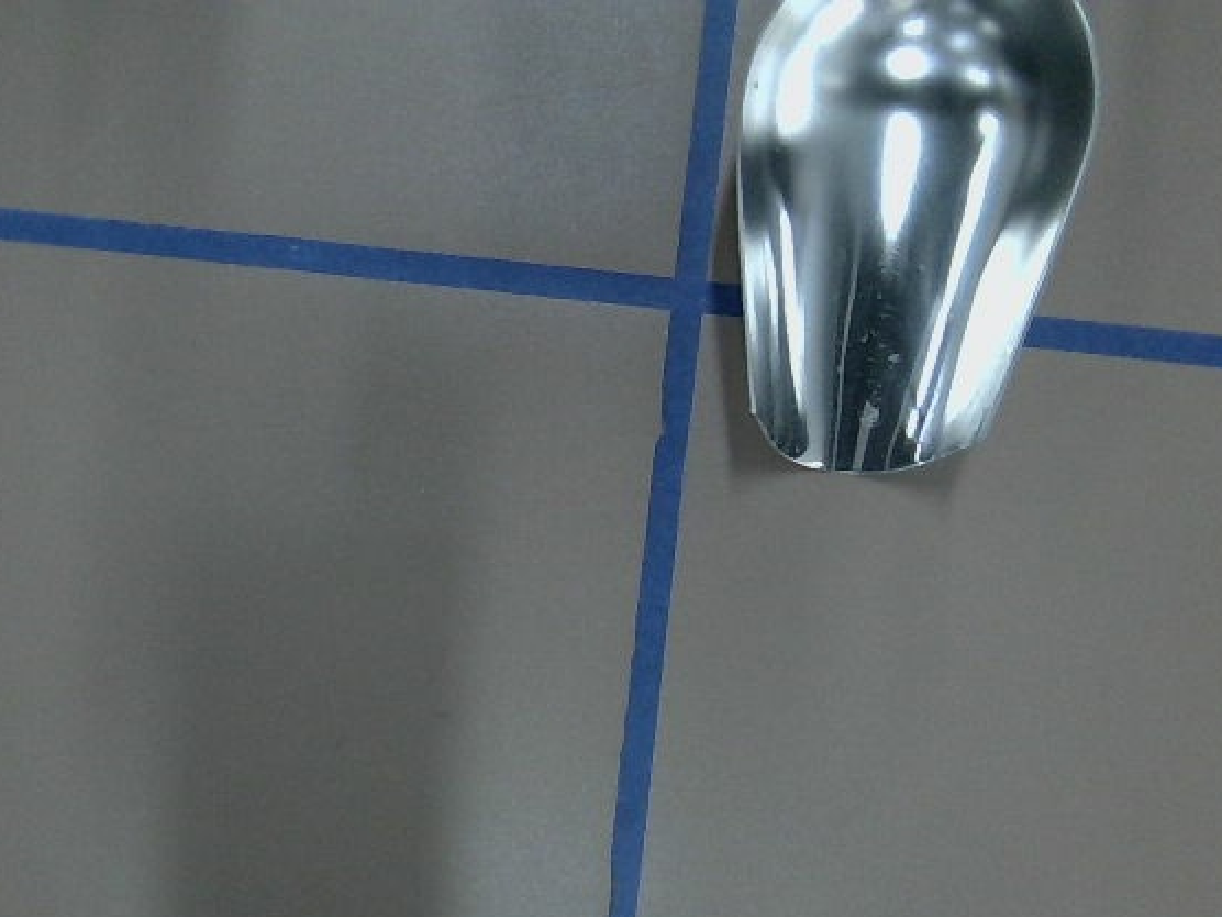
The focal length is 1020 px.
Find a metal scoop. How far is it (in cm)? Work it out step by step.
Position in the image: (921, 130)
Endpoints: (741, 236), (1058, 236)
Apparent span = 1058 - 741 = 317 px
Physical span ~ 8.7 cm
Distance = focal length * physical span / apparent span = 1020 * 8.7 / 317 = 28.0 cm
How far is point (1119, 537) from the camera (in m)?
0.318
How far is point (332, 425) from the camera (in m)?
0.318
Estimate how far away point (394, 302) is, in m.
0.318
